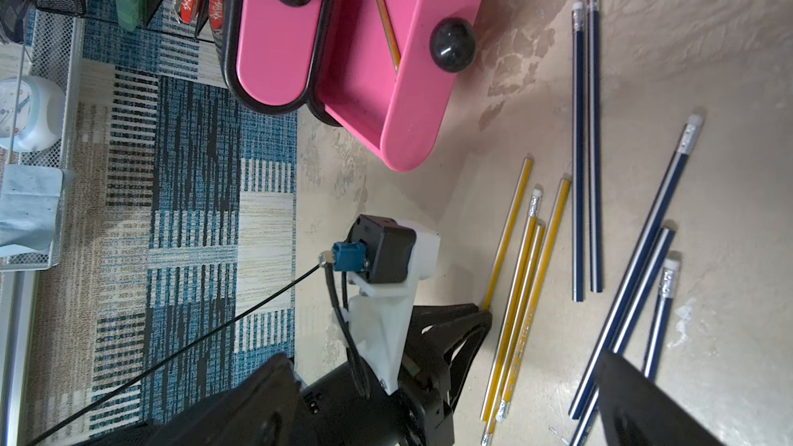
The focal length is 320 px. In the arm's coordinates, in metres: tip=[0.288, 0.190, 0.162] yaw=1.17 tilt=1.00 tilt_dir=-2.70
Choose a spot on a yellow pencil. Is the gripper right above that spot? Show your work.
Yellow pencil: at (563, 183)
Where the gripper would land: (632, 308)
Gap right in the image ≈ -0.037 m
Gap up in the image ≈ 0.074 m
Image right, in the arm's axes = (cos(yaw), sin(yaw)) = (cos(1.17), sin(1.17)) = (0.390, 0.921)
Image up, in the arm's axes = (-sin(yaw), cos(yaw)) = (-0.921, 0.390)
Move = gap right · image right + gap up · image up = -0.037 · (0.390, 0.921) + 0.074 · (-0.921, 0.390) = (-0.083, -0.005) m
Target = tip + move = (0.288, 0.190) + (-0.083, -0.005) = (0.205, 0.185) m
Length of the move = √((-0.083)² + (-0.005)²) = 0.083 m
Lined up (within 0.02 m)? 0.083 ≥ 0.02, so no
